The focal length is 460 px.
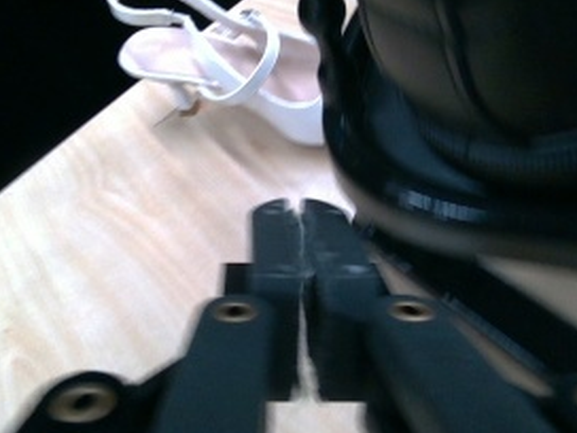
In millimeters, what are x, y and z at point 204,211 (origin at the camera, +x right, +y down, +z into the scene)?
(-59, -4, 319)

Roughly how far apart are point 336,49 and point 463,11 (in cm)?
8.7

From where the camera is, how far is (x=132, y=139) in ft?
1.27

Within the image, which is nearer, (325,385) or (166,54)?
(325,385)

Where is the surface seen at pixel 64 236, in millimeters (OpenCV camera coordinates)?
(-174, 16, 346)

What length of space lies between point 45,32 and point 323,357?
951 millimetres

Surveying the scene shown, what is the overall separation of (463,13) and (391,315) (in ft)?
0.18

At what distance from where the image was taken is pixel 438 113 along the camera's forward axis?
0.13 meters

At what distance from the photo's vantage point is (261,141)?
1.115ft

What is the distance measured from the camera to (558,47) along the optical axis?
90 mm

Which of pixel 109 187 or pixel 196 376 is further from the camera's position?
pixel 109 187

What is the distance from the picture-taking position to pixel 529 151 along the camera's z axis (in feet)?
0.40

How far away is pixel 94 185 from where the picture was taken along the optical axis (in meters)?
0.37

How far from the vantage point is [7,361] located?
29.8cm

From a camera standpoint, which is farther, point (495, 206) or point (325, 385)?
point (495, 206)

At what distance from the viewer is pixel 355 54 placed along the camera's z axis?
17.4cm

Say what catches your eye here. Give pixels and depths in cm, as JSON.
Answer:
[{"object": "case", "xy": [533, 88], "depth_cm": 10.0}]

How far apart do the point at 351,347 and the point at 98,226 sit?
0.31m
